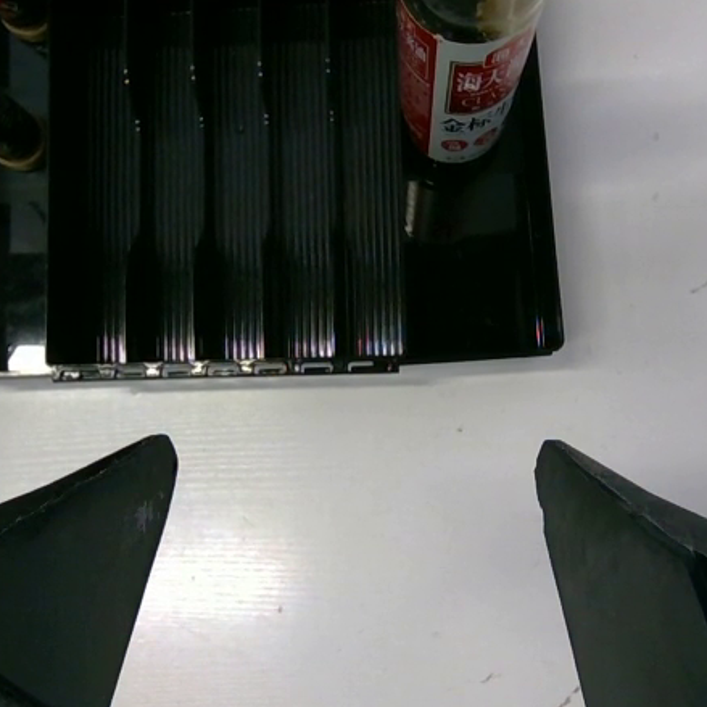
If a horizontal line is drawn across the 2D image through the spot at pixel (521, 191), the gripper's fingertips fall below it.
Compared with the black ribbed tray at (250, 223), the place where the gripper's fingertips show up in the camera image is lower.
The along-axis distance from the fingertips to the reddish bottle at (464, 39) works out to 19.1 centimeters.
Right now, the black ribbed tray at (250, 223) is 29.8 centimeters from the gripper tips.
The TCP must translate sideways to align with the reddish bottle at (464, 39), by 4.0 centimeters to the right.
